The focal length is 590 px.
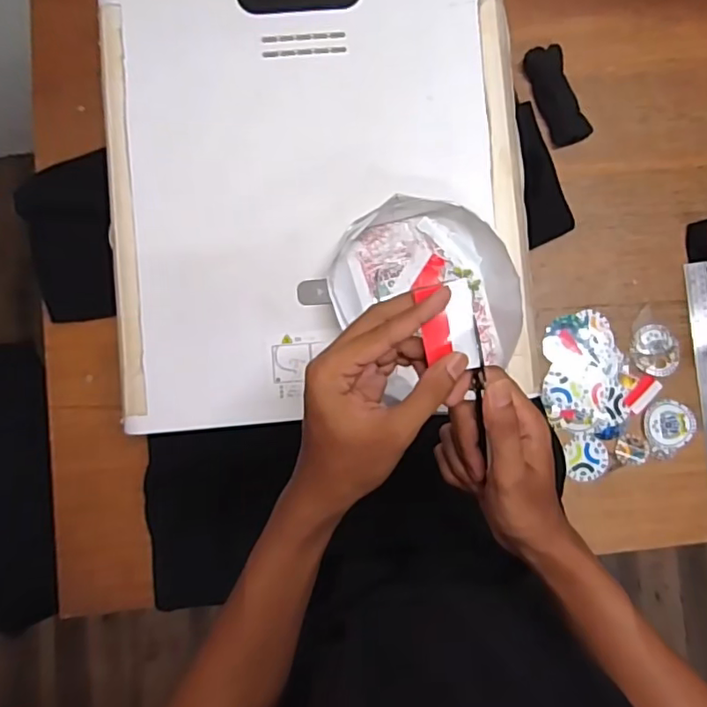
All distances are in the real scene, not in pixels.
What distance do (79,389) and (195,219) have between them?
0.983ft

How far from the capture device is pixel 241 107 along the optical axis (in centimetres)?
58.8

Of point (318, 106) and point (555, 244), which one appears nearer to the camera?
point (318, 106)

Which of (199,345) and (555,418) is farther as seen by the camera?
(555,418)

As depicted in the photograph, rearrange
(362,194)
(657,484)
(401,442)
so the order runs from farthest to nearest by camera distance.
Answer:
1. (657,484)
2. (362,194)
3. (401,442)

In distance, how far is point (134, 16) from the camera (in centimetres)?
59.5

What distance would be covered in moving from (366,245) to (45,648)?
146.9cm

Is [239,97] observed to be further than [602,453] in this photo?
No

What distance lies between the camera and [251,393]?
0.562 meters

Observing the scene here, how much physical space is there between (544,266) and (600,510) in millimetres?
313

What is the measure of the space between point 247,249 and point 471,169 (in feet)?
0.760

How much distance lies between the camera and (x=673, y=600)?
1408mm

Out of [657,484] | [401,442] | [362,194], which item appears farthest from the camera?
[657,484]

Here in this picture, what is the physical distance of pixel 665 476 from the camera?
69.5 cm

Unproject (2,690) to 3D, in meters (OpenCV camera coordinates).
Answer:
(-0.833, 0.811, 1.525)

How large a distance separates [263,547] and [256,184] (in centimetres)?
35.3

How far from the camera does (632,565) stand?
1428 mm

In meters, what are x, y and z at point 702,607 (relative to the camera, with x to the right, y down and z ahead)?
(0.885, 0.644, 1.406)

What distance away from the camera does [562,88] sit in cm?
71.2

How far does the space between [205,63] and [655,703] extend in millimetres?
659

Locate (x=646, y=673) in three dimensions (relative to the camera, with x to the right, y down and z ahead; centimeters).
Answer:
(19.7, 21.4, 37.6)

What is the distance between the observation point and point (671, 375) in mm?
700

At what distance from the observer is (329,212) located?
574mm
